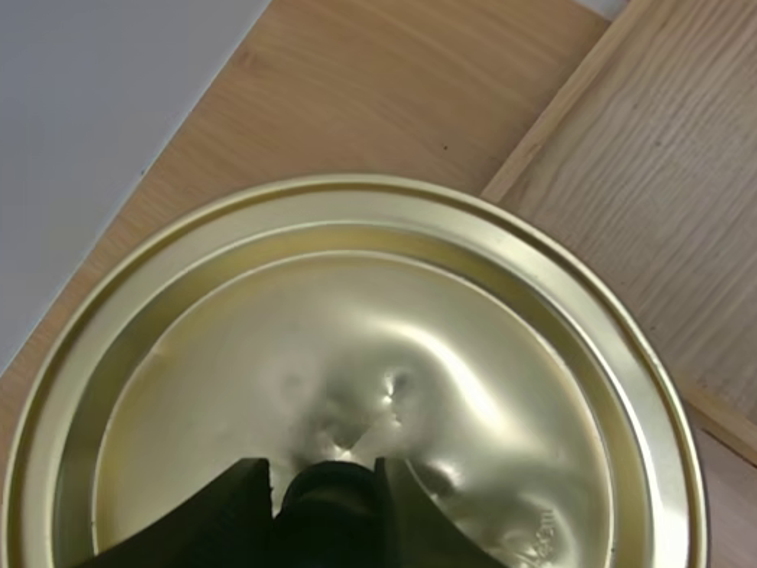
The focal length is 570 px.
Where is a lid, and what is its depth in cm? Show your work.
Position in the image: (361, 320)
Opposite edges: (47, 359), (695, 454)
Apparent size = sqrt((695 - 47)**2 + (454 - 359)**2) = 655 px
Actual size ~ 15.3 cm
Depth = focal length * actual size / apparent size = 570 * 15.3 / 655 = 13.3 cm
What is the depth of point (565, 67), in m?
0.252
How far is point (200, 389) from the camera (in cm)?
14.3
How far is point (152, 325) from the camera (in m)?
0.140
